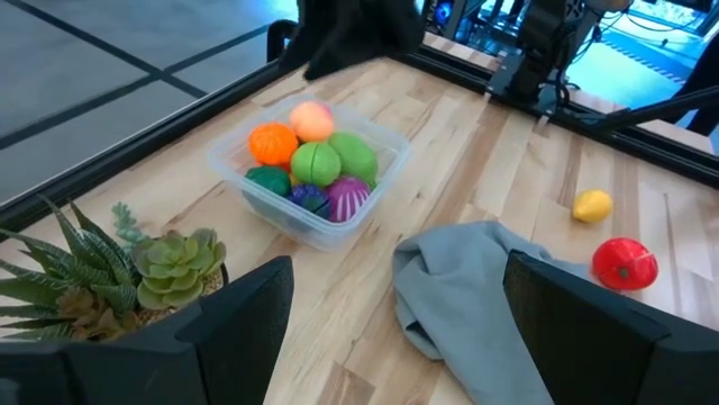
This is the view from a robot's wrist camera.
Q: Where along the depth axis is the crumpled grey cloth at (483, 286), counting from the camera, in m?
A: 0.332 m
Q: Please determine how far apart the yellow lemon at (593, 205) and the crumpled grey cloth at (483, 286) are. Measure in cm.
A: 23.5 cm
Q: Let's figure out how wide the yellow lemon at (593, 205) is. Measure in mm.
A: 47 mm
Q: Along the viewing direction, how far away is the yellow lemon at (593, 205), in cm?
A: 45.9 cm
